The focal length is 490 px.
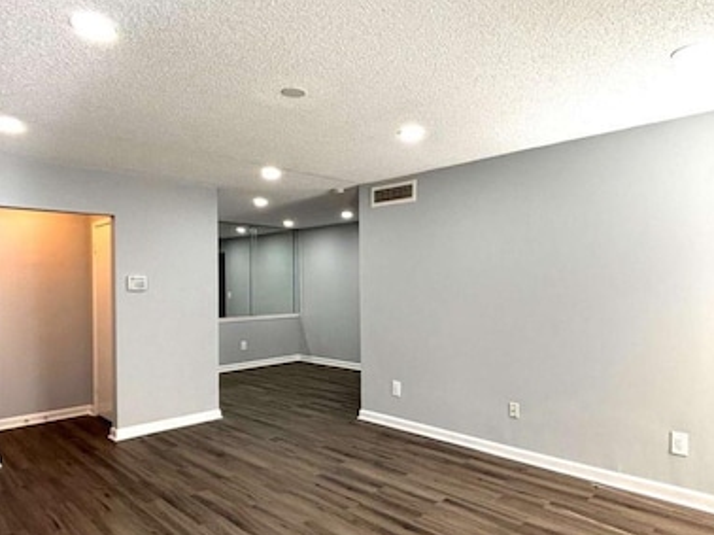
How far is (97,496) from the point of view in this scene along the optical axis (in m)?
3.37

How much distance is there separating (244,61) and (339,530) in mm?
2644

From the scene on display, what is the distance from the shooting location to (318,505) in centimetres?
319

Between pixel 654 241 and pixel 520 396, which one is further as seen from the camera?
pixel 520 396

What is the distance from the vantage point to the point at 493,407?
13.7ft

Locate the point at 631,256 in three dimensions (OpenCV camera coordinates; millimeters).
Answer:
(1948, -72, 3439)

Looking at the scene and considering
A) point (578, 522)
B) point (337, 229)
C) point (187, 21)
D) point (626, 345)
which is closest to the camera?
point (187, 21)

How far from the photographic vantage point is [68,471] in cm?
385

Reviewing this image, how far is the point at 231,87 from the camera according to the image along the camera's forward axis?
2.68m

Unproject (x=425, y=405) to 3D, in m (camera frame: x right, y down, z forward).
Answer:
(0.67, 1.35, 4.67)

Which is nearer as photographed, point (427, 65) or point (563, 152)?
point (427, 65)

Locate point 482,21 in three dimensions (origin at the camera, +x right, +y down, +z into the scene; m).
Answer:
(0.51, -0.99, 2.02)

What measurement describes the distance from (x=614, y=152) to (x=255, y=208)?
490 cm

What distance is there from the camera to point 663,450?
3.24 meters

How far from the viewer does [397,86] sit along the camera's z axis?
2.66 metres

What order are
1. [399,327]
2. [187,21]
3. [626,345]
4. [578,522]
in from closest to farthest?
[187,21]
[578,522]
[626,345]
[399,327]

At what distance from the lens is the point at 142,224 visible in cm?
487

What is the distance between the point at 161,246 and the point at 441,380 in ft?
10.2

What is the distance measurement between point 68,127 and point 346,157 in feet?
6.65

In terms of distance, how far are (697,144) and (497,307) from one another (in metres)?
1.81

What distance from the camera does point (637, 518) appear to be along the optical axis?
2964mm

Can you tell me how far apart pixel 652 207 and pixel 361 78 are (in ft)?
7.31
